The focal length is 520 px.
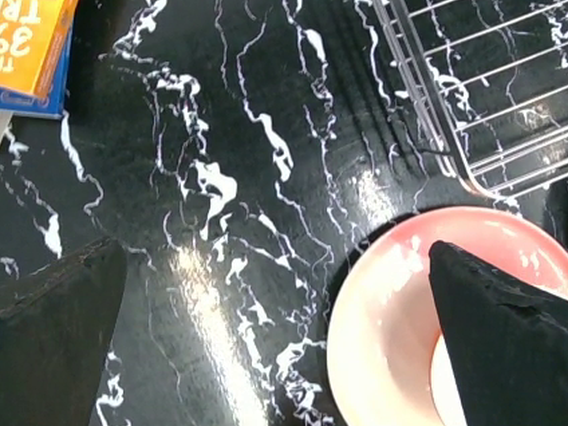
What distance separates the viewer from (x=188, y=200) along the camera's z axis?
0.388m

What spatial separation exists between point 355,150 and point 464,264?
0.274m

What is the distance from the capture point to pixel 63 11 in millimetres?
327

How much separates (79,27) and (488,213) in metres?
0.333

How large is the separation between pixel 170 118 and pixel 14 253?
151mm

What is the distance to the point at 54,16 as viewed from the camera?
0.323 meters

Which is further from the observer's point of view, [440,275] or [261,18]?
[261,18]

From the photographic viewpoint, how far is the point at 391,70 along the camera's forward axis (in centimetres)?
39.2

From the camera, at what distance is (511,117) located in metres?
0.399

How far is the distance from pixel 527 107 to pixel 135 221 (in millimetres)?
311

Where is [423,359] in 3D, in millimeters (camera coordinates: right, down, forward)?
(105, 110, 397)

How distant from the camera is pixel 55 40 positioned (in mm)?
331

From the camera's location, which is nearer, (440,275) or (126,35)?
(440,275)

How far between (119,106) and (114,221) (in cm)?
8.5

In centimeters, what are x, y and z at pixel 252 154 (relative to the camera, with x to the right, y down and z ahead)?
(-2.3, -4.4, 38.9)

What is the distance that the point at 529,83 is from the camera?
39.8 centimetres

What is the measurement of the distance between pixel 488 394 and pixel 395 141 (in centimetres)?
30.2

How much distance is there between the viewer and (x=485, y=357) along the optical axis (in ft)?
0.365

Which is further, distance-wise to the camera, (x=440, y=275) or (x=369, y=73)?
(x=369, y=73)

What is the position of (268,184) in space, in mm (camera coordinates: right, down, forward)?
(-11, -22, 391)

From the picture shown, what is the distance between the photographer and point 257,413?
1.309 ft
